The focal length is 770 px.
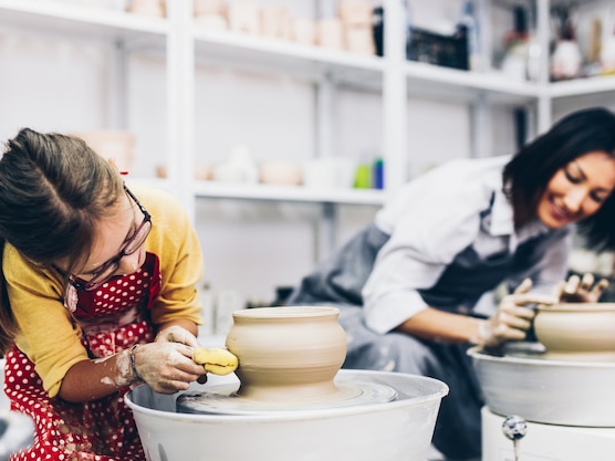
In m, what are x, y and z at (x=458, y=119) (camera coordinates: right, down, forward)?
(0.72, -0.53, 3.69)

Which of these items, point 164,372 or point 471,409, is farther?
point 471,409

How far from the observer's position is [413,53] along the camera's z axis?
307 cm

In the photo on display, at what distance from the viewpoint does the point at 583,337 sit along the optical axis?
150 centimetres

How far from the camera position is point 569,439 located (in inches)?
55.2

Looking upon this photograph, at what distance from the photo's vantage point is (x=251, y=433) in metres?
1.01

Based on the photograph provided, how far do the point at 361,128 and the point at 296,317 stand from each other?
7.38ft

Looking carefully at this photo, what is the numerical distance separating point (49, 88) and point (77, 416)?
1463mm

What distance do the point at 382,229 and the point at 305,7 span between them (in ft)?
4.34

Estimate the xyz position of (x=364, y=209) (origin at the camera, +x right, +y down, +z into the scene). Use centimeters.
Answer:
(25, -9, 338)

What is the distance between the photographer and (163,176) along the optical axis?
8.03ft

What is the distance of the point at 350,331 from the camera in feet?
6.80

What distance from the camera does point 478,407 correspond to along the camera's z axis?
7.22 feet

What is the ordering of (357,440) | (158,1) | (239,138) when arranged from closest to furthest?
(357,440) → (158,1) → (239,138)

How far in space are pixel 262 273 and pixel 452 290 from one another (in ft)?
3.47

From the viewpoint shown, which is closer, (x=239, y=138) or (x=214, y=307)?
(x=214, y=307)

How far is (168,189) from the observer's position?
2.35m

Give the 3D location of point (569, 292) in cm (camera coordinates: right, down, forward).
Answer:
(60, 14, 175)

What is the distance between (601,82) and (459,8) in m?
0.79

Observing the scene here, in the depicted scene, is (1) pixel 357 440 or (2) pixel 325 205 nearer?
(1) pixel 357 440

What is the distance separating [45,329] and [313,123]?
2038 millimetres

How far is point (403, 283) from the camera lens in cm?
201

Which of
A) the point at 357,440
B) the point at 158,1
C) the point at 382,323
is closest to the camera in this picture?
the point at 357,440
